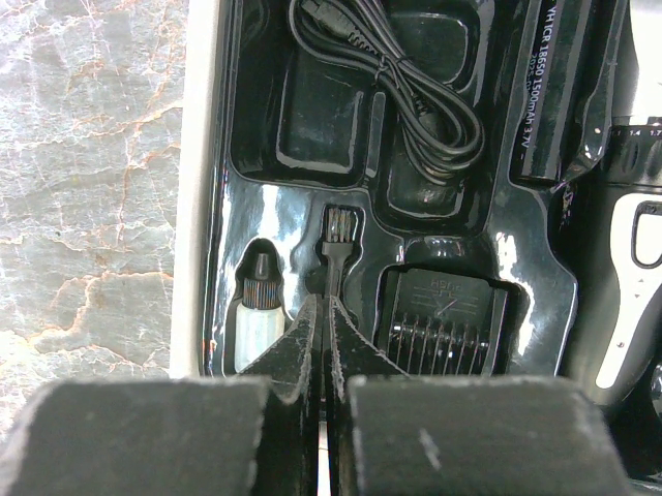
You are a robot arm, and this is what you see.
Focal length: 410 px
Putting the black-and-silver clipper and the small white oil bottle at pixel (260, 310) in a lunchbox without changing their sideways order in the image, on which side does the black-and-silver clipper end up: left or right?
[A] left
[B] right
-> B
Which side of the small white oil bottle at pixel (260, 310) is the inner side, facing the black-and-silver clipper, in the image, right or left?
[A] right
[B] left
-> A
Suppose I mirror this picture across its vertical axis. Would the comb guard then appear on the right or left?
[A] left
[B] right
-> A
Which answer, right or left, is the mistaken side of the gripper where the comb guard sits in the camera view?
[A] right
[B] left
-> B
